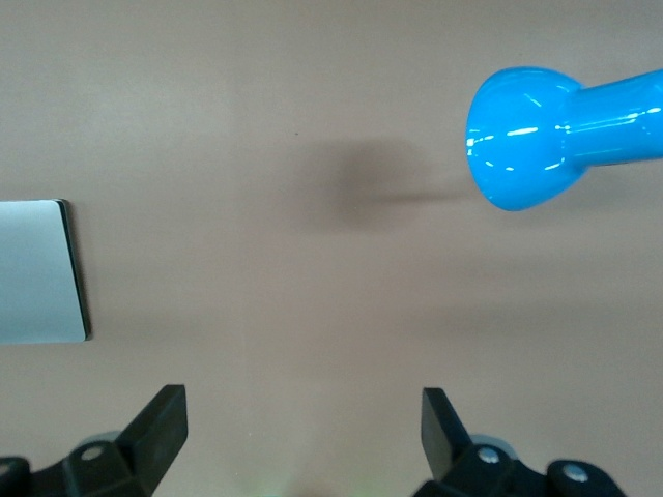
depth of the point at (295, 404) ... 619 mm
viewer distance to the point at (309, 243) ... 568 mm
farther of the point at (377, 427) and the point at (276, 157) ... The point at (377, 427)
Distance (the point at (295, 404), the point at (467, 51)) ... 559 mm
viewer distance to the point at (641, 39) ... 514 mm
3D distance between the point at (641, 39) and the point at (276, 157) ... 498 mm
